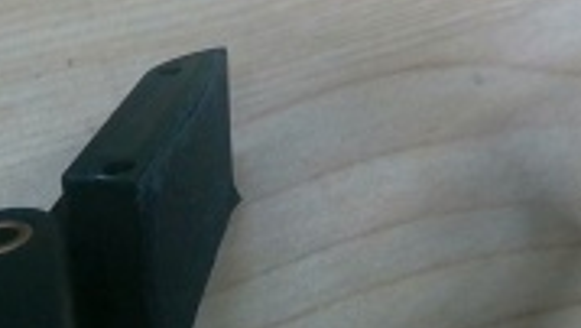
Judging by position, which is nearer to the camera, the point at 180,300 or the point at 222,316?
the point at 180,300

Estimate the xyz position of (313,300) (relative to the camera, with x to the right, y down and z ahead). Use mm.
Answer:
(4, 20, 107)

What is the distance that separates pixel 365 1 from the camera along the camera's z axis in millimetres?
128

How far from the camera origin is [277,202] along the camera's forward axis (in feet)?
0.37

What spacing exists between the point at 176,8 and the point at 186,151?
5.6 cm

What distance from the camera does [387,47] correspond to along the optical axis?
4.88 inches

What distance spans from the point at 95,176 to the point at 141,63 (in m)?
0.06

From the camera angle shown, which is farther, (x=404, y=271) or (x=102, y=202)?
(x=404, y=271)

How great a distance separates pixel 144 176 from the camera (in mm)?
70

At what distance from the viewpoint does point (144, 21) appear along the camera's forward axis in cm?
12.6

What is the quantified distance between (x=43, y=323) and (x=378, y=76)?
0.08m

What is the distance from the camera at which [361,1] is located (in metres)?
0.13

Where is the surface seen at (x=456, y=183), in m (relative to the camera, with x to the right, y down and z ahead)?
(0.027, 0.003, 0.114)

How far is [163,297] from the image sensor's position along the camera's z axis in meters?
0.07

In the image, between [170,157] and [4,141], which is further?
[4,141]

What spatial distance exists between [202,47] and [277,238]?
0.04 meters

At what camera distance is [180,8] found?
0.418ft

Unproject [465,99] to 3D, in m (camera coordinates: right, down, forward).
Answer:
(0.030, -0.011, 0.120)

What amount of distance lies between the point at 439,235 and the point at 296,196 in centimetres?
2.3

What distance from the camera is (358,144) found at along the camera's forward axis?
0.382ft
